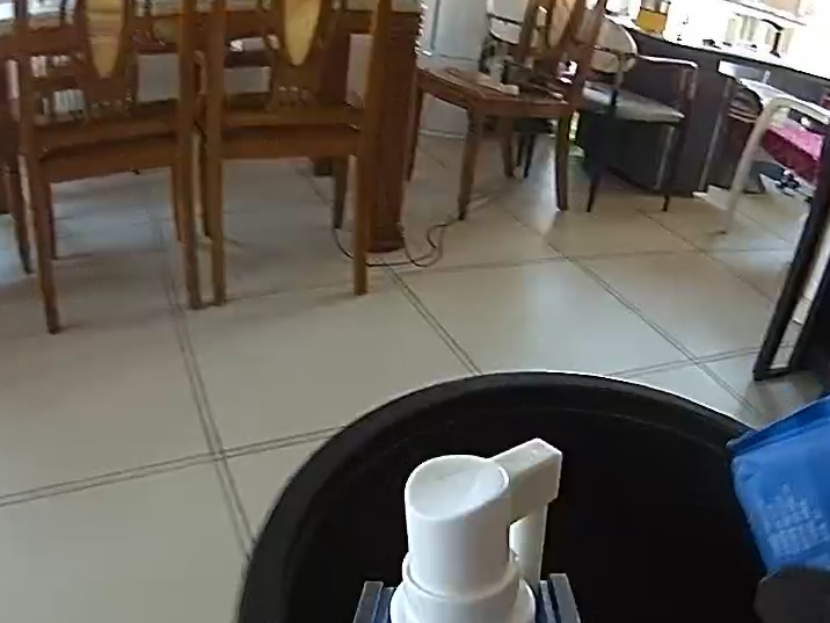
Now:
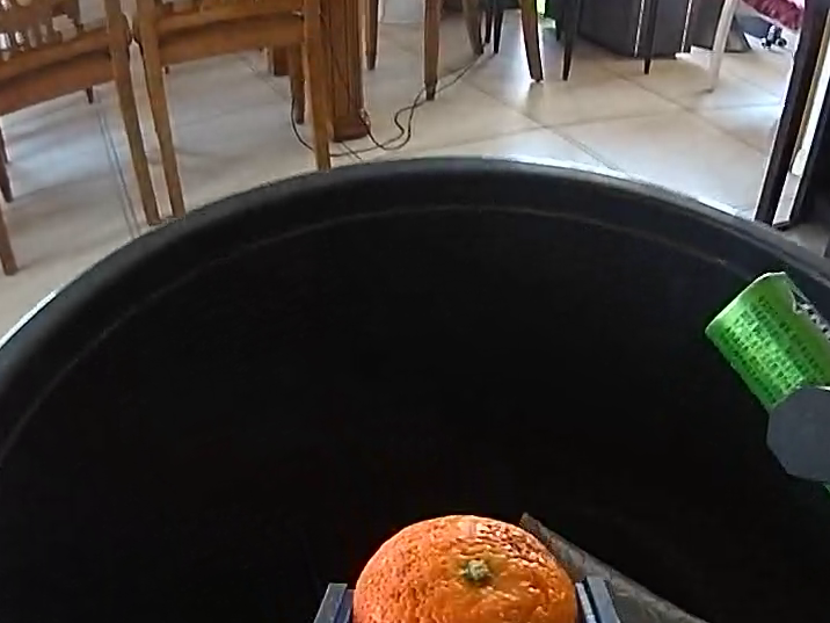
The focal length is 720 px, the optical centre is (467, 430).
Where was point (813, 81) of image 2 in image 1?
[820, 242]
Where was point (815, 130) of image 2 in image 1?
[818, 286]
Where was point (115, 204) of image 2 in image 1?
[159, 282]
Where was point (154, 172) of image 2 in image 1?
[201, 257]
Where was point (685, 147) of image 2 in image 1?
[696, 288]
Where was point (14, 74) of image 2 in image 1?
[85, 142]
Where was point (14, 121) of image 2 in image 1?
[73, 184]
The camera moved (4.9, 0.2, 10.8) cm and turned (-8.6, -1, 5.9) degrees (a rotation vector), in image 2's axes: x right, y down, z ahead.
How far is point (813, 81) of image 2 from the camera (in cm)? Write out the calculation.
Match in image 1: (820, 242)
Lens distortion: too large to triangulate
Estimated depth ~ 134.5 cm
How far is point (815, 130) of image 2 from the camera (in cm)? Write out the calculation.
Match in image 1: (818, 286)
Lens distortion: too large to triangulate
Estimated depth ~ 144.0 cm
